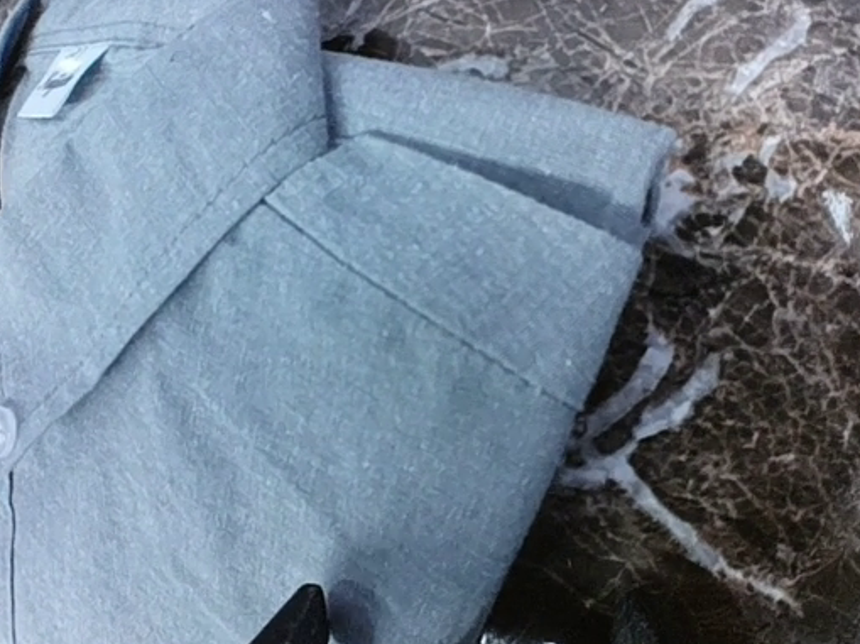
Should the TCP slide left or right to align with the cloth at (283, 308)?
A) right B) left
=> B)
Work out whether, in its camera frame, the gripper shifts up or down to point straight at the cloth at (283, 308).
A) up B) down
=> A)
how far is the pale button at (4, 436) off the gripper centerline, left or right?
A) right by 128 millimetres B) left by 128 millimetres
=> B)
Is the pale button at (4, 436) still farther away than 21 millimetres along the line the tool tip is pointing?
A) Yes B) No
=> A)
